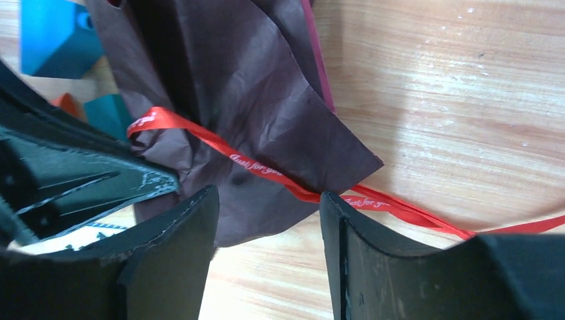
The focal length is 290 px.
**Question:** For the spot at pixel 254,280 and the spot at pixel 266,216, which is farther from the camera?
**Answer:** spot at pixel 254,280

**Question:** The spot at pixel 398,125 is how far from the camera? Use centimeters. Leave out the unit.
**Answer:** 15.6

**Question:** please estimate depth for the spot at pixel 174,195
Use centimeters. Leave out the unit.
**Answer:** 18.1

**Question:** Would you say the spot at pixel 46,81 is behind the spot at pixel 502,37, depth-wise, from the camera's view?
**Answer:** Yes.

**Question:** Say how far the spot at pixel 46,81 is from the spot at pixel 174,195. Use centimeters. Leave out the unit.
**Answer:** 13.6

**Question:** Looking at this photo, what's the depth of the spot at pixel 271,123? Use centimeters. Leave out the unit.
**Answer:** 13.3

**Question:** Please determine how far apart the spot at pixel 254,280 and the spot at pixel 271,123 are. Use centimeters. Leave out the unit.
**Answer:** 12.1

